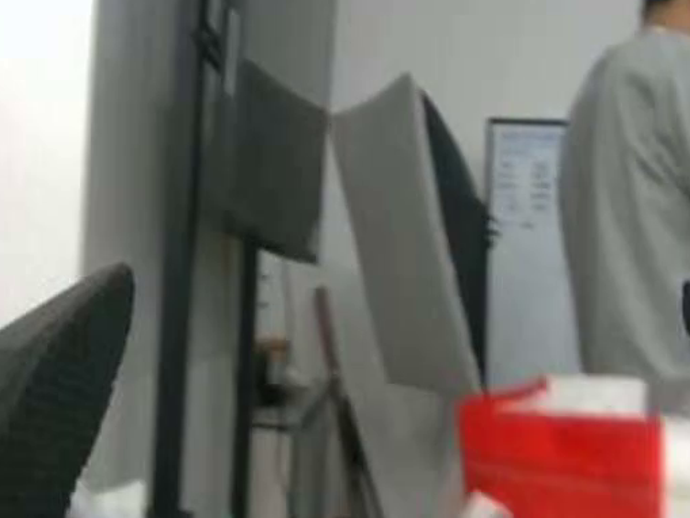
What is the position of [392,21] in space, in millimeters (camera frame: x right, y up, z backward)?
(225, 848, -3144)

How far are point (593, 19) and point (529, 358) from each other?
1209mm

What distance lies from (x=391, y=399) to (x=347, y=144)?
152.6cm

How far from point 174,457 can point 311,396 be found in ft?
4.63

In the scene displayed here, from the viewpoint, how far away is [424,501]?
326.7cm

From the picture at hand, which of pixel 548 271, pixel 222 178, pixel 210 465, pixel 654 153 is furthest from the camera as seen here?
pixel 548 271

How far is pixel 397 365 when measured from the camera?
216.1 cm

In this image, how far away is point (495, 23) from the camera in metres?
3.08

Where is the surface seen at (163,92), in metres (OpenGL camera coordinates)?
(-0.328, 0.225, -1.197)

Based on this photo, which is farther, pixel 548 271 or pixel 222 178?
pixel 548 271

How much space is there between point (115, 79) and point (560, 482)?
85.5 centimetres

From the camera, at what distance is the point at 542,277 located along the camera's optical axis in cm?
281.7

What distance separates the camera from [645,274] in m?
1.05

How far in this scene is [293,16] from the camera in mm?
1205

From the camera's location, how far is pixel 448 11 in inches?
122.52

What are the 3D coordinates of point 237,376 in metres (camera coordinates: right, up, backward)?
(-0.253, -0.208, -1.554)

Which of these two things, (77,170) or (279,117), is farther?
(279,117)

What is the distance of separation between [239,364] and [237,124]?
77.6 centimetres

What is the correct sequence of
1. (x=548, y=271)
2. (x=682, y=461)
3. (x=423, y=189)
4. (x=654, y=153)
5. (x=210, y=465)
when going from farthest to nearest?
(x=548, y=271) → (x=423, y=189) → (x=210, y=465) → (x=654, y=153) → (x=682, y=461)

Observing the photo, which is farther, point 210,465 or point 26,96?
point 210,465

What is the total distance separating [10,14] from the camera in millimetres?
939

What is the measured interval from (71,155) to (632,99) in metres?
0.86

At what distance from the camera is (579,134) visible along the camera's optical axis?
117.8 centimetres
